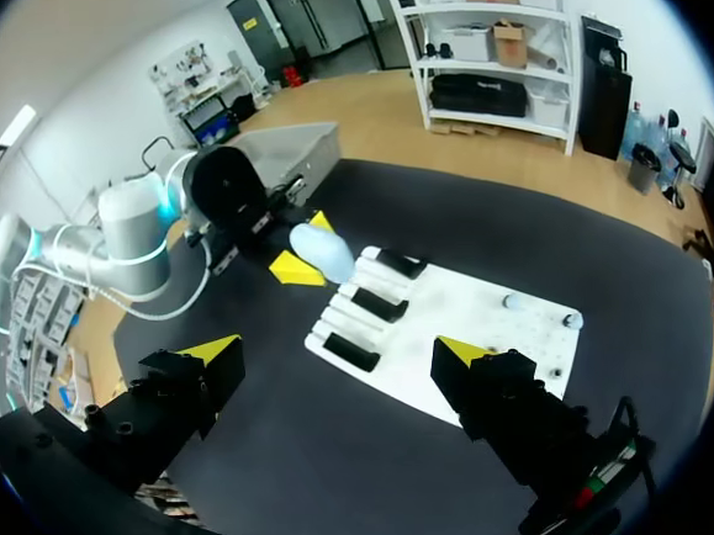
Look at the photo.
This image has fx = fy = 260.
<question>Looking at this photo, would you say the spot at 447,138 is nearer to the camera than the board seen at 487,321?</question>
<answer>no</answer>
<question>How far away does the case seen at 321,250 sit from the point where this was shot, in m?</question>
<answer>0.185 m</answer>
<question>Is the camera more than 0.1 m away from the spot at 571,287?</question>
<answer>yes</answer>
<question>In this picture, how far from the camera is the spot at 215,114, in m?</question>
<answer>3.015 m</answer>
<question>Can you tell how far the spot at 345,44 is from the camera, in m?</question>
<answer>2.859 m</answer>
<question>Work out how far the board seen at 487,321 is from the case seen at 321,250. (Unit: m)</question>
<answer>0.194 m</answer>
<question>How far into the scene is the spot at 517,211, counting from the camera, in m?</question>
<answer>0.321 m</answer>
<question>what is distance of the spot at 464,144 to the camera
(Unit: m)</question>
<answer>1.572 m</answer>
